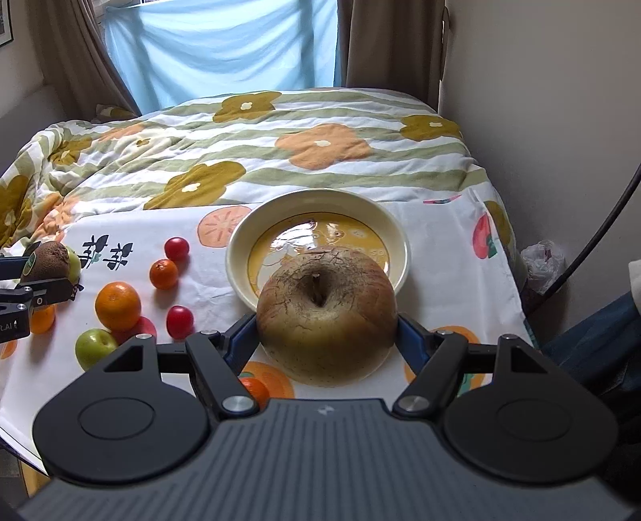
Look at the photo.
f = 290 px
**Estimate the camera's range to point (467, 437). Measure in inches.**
About 1.7 in.

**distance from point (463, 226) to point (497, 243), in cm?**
About 6.9 cm.

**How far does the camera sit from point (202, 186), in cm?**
About 75.1 cm.

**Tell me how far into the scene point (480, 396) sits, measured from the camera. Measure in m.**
About 0.054 m.

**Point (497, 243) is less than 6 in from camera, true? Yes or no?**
No.

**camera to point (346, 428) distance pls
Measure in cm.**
About 5.0 cm.

